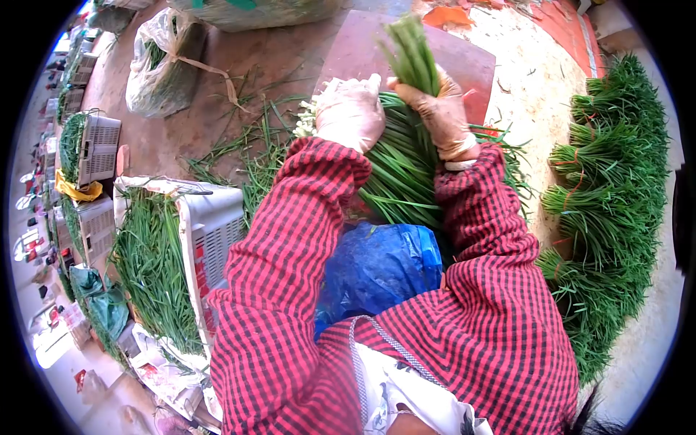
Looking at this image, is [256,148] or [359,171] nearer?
[359,171]

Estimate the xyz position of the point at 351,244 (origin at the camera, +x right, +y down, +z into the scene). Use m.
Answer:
(0.001, 0.034, 0.314)

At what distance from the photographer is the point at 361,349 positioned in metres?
0.246

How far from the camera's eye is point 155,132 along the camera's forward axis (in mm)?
712

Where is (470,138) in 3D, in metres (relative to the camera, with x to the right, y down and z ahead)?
(0.150, -0.103, 0.236)

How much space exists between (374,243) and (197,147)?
0.890m

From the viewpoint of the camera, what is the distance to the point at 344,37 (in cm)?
32.7

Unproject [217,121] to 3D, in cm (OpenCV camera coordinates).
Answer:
(-52.6, -39.3, 70.1)

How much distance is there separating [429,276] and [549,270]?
2.329 feet

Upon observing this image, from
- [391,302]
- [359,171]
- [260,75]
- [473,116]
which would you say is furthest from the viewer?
[260,75]

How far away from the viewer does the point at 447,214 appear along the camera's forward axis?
0.295 metres

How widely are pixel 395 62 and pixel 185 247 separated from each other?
552 mm

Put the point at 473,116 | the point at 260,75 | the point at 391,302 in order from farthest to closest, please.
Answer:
the point at 260,75
the point at 473,116
the point at 391,302

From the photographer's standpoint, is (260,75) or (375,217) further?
(260,75)

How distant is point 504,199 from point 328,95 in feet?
0.911

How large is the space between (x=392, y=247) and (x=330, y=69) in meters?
0.342

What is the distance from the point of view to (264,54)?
637 mm

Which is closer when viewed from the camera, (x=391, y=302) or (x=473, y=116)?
(x=391, y=302)

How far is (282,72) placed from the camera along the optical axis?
64.1cm

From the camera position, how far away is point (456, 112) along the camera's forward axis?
0.736ft

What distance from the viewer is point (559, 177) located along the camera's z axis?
0.564 metres

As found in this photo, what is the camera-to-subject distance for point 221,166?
29.41 inches

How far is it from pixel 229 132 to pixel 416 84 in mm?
734
